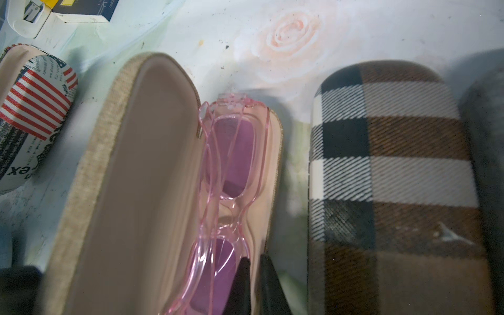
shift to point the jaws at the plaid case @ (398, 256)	right: 5.2 cm, up: 3.0 cm
